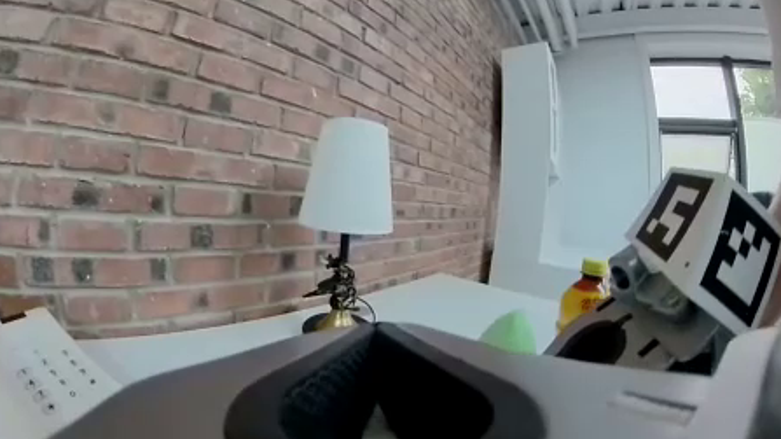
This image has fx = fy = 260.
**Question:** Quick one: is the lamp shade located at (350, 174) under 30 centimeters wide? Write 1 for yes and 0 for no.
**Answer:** 1

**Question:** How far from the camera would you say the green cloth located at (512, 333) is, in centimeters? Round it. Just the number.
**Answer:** 18

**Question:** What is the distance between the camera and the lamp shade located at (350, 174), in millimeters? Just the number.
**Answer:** 388

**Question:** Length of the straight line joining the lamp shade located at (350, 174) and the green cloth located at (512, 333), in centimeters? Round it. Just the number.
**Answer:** 29

